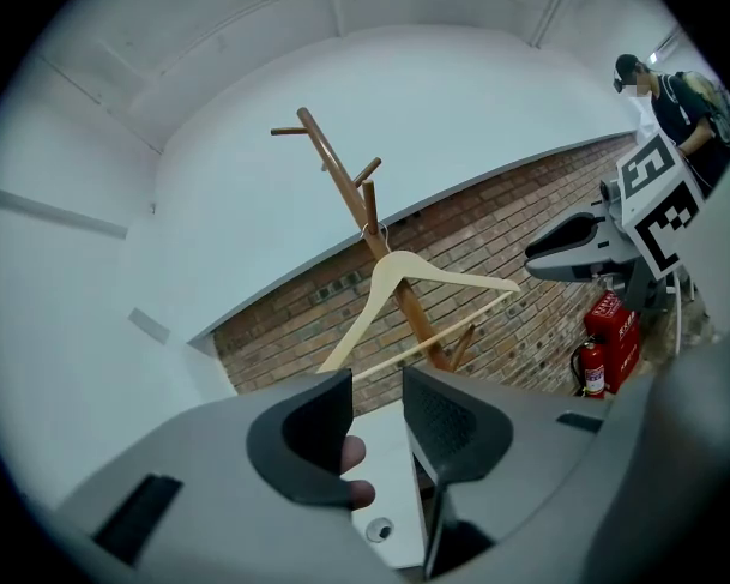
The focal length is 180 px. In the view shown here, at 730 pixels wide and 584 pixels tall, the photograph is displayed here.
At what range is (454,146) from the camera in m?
0.564

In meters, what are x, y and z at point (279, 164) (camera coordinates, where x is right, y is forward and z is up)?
(-0.366, 0.630, 0.533)

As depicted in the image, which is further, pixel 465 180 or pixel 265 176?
pixel 265 176

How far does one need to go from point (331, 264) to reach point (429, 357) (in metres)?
0.570

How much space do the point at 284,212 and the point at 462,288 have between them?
29.87 inches

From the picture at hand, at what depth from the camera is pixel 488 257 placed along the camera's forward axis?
2.187 feet

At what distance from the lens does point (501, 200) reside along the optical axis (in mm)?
659

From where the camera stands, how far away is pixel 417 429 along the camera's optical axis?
0.274 feet

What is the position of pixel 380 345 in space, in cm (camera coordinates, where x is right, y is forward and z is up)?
(6.2, 71.4, -21.9)

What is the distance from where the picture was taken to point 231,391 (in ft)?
2.539

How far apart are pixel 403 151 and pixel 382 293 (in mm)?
649

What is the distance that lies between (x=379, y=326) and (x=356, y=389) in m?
0.289

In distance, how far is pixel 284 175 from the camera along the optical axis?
0.627 meters

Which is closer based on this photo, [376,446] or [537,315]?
[376,446]

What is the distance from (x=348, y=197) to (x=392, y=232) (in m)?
0.441

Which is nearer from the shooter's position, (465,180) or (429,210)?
(465,180)

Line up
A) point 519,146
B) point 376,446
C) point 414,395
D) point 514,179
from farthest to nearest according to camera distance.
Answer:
point 514,179, point 519,146, point 376,446, point 414,395

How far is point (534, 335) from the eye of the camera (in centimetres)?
63.6

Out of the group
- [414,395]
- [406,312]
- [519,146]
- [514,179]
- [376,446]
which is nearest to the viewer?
[414,395]

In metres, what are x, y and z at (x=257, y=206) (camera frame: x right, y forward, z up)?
(-0.443, 0.638, 0.343)

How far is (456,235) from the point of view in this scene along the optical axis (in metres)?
0.685

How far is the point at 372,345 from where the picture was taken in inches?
28.27

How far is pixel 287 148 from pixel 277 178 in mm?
160
